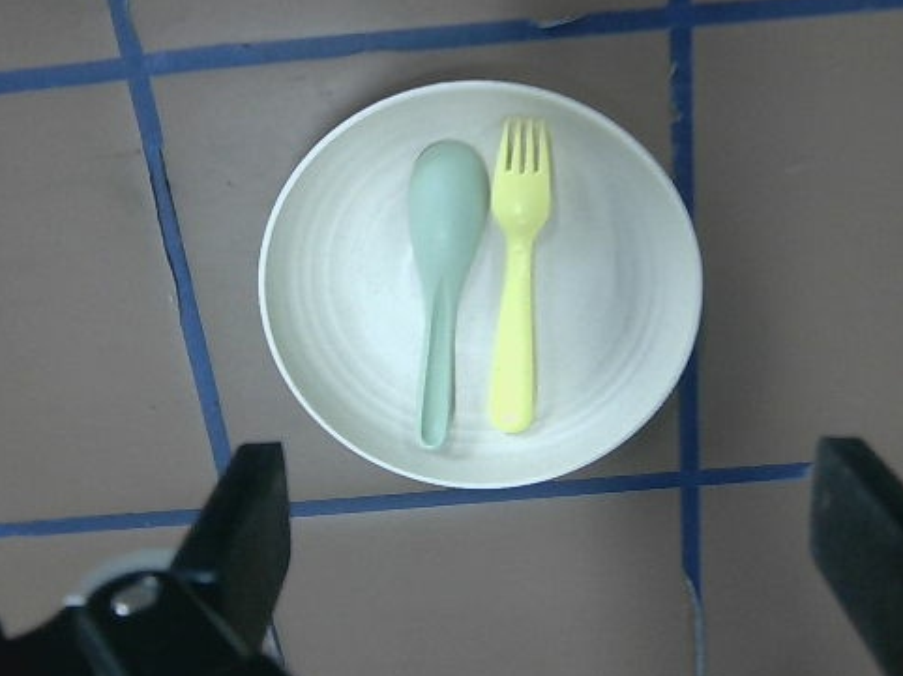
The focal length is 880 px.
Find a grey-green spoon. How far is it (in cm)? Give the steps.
Pixel: (444, 272)
Edges: (448, 141), (448, 437)
Span in the image = 437 - 141 = 296 px
Real span ≈ 14.5 cm
Depth = focal length * real span / span in the image = 880 * 14.5 / 296 = 43.1 cm
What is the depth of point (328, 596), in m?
0.476
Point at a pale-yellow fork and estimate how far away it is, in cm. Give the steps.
Pixel: (519, 308)
Edges: (519, 433), (522, 119)
Span in the image = sqrt((522 - 519)^2 + (433 - 119)^2) = 314 px
Real span ≈ 15.0 cm
Depth = focal length * real span / span in the image = 880 * 15.0 / 314 = 42.0 cm
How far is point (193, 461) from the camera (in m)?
0.446
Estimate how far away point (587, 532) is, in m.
0.463
